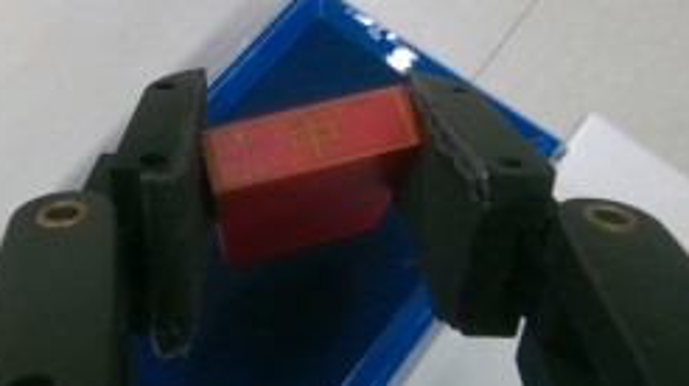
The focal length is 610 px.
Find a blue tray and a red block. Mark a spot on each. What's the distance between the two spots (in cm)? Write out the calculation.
Blue tray: at (287, 359), depth ≈ 14.0 cm
Red block: at (312, 172), depth ≈ 8.2 cm
Difference in the image plane ≈ 4.2 cm
Depth difference = 14.0 − 8.2 = 5.8 cm
Total distance = √(difference in the image plane² + depth difference²) = √(4.2² + 5.8²) = 7.2 cm
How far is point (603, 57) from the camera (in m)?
0.185
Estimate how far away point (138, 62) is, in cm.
18.7
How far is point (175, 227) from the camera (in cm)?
7.5
